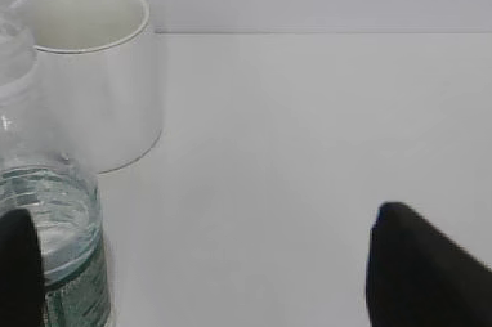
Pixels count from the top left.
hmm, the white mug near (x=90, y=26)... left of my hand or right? left
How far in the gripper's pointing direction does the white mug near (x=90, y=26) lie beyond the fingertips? around 29.1 cm
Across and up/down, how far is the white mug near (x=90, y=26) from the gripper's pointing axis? left: 6.9 cm / down: 3.5 cm
